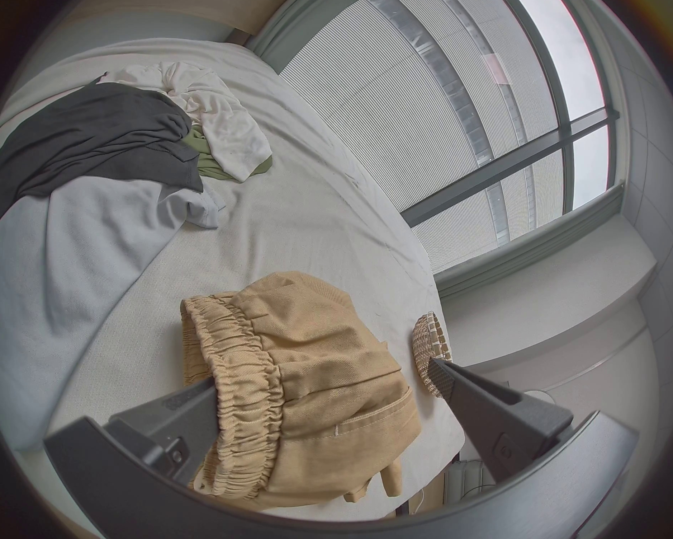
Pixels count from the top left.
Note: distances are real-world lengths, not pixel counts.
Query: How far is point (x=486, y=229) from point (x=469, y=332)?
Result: Best guess: 3.2 feet.
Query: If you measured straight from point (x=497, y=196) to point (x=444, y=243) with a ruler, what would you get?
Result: Just about 1.9 feet.
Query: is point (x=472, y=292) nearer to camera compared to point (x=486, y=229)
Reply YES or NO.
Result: NO
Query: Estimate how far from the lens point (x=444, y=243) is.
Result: It's 4.8 feet away.
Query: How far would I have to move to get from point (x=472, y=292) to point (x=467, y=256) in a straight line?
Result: Looks like 1.4 feet.
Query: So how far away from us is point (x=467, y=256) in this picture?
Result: Estimated at 5.0 feet.
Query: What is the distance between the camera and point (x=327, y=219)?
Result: Roughly 1.4 feet.
